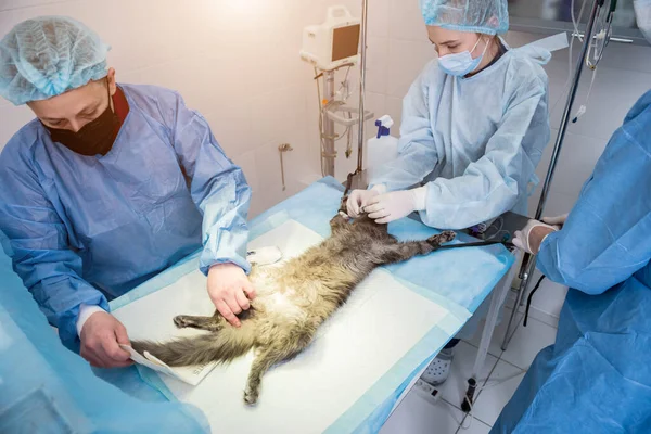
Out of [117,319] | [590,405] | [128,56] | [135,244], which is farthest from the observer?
[128,56]

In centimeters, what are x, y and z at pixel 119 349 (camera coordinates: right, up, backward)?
(-59, -38, -119)

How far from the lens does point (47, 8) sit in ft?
6.50

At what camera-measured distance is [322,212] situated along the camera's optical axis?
1.91 metres

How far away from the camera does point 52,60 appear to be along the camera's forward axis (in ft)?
4.10

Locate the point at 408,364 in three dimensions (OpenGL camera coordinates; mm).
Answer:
(241, -428, -1211)

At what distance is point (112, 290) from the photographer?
1.75m

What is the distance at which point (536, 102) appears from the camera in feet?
5.23

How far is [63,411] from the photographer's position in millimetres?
640

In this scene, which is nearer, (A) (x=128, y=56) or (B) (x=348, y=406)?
(B) (x=348, y=406)

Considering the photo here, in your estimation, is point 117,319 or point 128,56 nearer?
point 117,319

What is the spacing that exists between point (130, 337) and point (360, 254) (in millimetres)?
862

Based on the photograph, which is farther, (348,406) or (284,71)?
(284,71)

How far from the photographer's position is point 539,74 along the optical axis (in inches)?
65.3

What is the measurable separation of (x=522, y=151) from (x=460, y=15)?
1.90 feet

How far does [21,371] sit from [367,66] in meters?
2.91

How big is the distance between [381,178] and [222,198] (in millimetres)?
747

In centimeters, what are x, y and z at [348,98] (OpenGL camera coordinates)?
(19, 95, -334)

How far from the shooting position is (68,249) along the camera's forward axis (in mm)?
1536

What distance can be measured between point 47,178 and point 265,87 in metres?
2.01

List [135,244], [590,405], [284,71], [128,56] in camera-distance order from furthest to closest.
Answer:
[284,71] > [128,56] > [135,244] > [590,405]

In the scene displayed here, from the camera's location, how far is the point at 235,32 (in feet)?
9.29

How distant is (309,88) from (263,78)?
54cm
